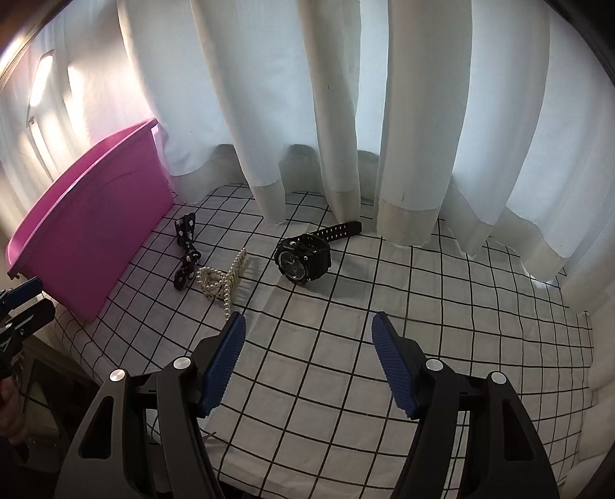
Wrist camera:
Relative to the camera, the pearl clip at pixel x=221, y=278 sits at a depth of 275 millimetres.
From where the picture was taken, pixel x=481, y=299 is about 259 millimetres away.
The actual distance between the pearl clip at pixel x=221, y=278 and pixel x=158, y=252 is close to 170 millimetres.
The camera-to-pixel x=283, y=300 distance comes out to 282 millimetres.
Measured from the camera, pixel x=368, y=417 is 193 millimetres away.
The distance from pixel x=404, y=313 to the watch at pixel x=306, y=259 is 133 millimetres.
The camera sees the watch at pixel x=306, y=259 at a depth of 259 millimetres.
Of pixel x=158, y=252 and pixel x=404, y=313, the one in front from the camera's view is pixel x=404, y=313.
